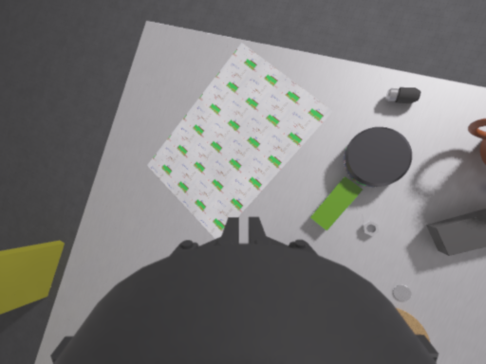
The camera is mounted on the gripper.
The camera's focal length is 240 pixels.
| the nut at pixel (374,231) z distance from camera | 0.360 m |
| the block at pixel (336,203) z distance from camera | 0.368 m |
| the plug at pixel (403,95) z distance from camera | 0.345 m |
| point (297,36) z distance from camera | 1.189 m |
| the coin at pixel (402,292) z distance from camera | 0.352 m |
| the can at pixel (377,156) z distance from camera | 0.339 m |
